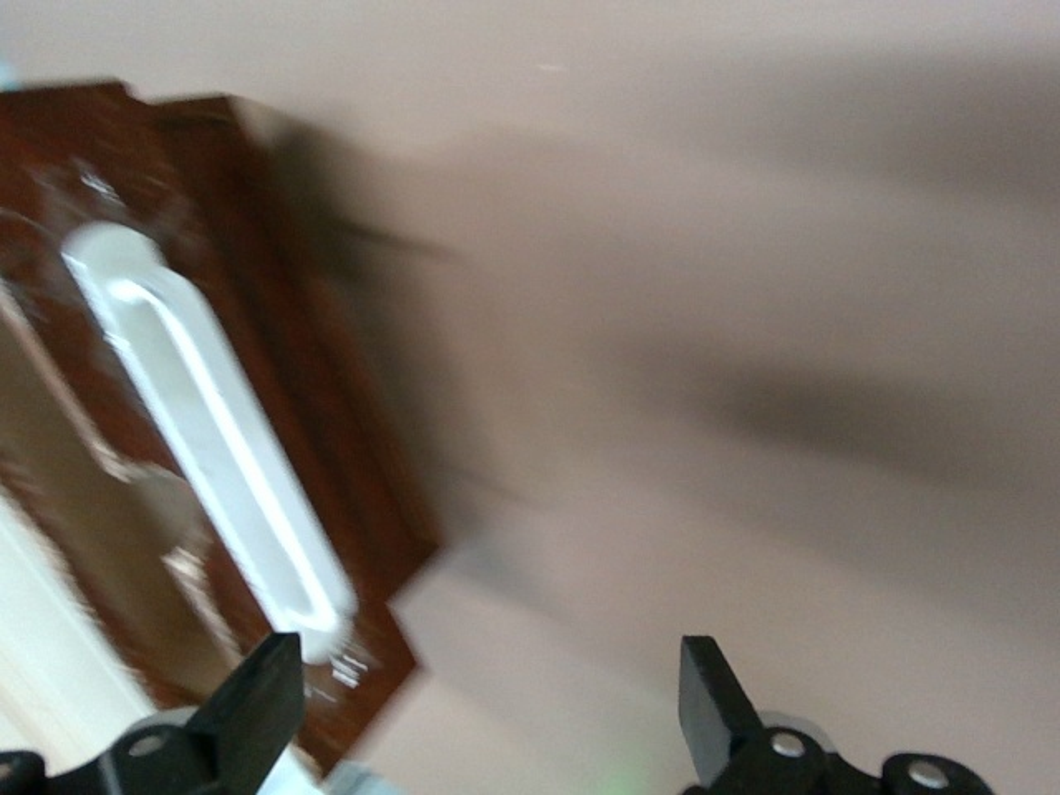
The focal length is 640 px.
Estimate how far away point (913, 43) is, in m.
0.22
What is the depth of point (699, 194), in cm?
28.1
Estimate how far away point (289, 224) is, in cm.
43.6
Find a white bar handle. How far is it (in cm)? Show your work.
Location: (159, 323)
Edges: (99, 222), (343, 644)
Size in the image = √((343 - 99)² + (644 - 222)²) = 487 px
Actual size ≈ 23.1 cm
Depth = focal length × actual size / size in the image = 640 × 23.1 / 487 = 30.4 cm
